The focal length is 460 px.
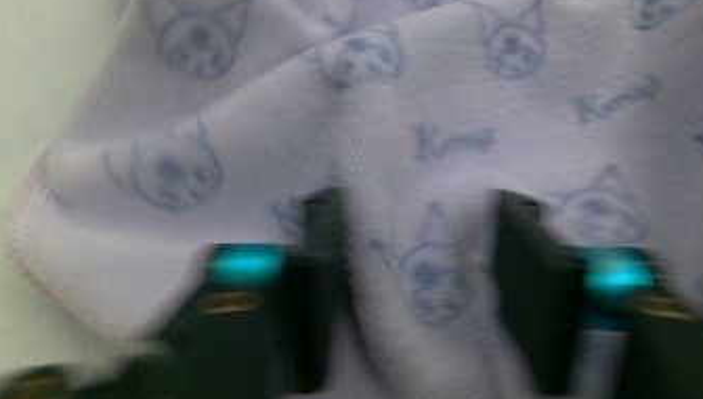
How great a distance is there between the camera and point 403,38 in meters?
0.115

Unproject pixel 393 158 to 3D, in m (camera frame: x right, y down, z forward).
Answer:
(0.009, -0.009, 0.101)

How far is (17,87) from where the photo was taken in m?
0.149

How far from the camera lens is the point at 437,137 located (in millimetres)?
108

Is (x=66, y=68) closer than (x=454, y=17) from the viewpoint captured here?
No

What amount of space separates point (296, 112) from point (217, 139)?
19 millimetres

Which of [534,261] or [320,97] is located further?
[320,97]

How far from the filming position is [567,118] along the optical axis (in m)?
0.113

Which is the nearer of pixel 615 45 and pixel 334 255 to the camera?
pixel 334 255

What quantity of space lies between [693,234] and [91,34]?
188 millimetres

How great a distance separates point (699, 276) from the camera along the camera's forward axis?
0.298 ft

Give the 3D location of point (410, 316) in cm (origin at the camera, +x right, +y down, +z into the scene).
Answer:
(1.1, 2.2, 8.7)

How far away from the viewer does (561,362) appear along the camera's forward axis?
0.231 feet

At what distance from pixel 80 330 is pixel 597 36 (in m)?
0.146

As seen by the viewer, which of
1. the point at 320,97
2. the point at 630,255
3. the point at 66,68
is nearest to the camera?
the point at 630,255

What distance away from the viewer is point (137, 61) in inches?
4.49

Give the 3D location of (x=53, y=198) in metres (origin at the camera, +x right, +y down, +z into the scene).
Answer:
(-0.064, 0.000, 0.100)

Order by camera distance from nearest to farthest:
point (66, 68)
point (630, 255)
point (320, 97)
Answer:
point (630, 255)
point (320, 97)
point (66, 68)

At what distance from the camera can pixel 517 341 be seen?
0.081 metres

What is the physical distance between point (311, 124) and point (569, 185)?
0.202 ft

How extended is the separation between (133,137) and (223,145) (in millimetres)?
22

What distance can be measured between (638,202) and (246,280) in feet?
0.287

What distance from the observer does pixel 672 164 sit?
0.103 metres
